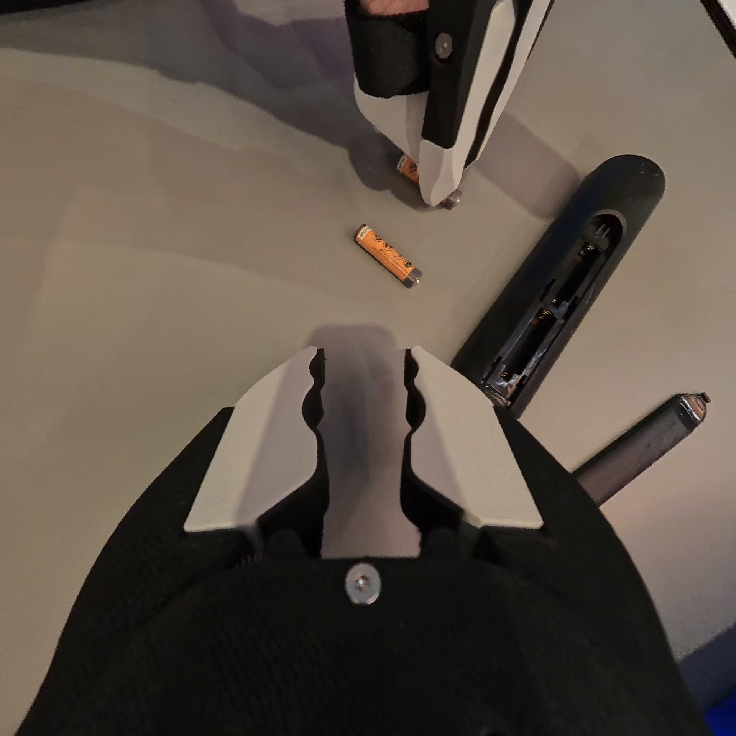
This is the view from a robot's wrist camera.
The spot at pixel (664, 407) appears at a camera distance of 179 mm.
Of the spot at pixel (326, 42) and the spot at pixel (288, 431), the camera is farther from the spot at pixel (326, 42).
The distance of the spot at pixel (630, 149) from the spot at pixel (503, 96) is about 135 mm.
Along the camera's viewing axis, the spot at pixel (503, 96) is 145 mm out.
